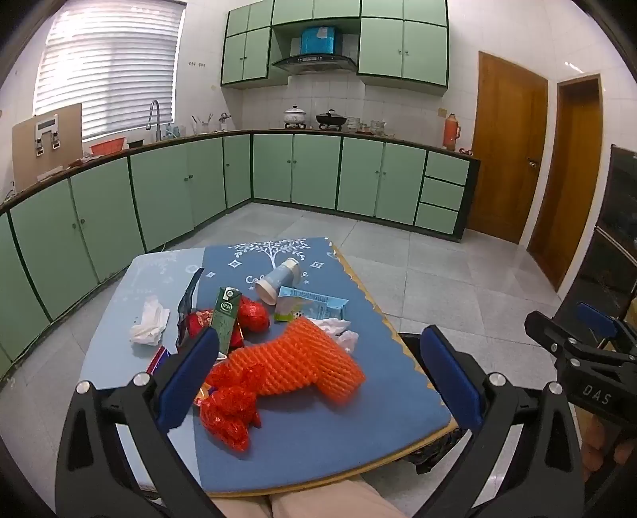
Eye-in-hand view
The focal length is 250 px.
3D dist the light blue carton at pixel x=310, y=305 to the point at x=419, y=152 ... 72.2 inches.
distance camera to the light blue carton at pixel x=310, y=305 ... 15.4 inches.
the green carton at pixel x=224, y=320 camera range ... 12.6 inches.
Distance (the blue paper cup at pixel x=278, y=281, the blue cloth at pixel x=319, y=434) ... 9.9 inches.
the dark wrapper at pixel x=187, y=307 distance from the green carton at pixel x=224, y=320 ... 2.5 inches.
